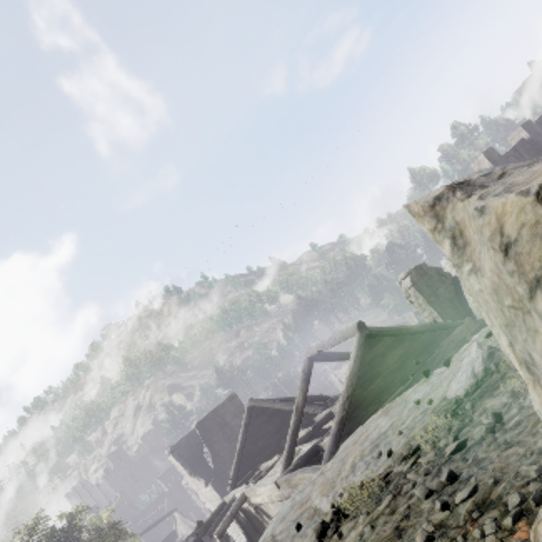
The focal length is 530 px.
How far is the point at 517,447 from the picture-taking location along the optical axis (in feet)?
10.2

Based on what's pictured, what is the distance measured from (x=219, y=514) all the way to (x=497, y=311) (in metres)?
29.3

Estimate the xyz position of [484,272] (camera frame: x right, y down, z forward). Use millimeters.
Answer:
(615, 18, 1582)

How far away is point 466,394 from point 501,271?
328cm

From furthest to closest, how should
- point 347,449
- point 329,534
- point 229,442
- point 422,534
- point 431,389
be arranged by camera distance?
1. point 229,442
2. point 347,449
3. point 431,389
4. point 329,534
5. point 422,534

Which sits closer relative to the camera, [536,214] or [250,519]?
[536,214]

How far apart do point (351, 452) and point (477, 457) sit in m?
2.94

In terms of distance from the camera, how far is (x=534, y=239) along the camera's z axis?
1166 mm

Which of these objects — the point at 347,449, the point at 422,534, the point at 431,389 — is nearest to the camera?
the point at 422,534

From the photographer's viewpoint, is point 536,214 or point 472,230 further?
point 472,230

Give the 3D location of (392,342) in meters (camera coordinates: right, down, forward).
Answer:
(4.42, 2.75, 19.48)

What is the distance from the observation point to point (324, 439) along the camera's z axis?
68.7ft

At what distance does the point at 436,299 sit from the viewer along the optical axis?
2514cm

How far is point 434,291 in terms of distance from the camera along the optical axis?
25444 mm

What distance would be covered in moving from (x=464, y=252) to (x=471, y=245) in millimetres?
35

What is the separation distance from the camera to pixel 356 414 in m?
17.8

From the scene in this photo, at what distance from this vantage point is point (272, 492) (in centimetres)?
2119

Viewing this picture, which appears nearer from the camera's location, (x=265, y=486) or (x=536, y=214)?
(x=536, y=214)

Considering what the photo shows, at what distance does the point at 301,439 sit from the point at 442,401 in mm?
22380

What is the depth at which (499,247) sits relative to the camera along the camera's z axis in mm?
1243

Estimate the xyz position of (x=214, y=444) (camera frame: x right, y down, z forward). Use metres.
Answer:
(-4.24, 13.05, 38.09)

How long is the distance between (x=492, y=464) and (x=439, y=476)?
52 centimetres

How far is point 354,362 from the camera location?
60.4 ft
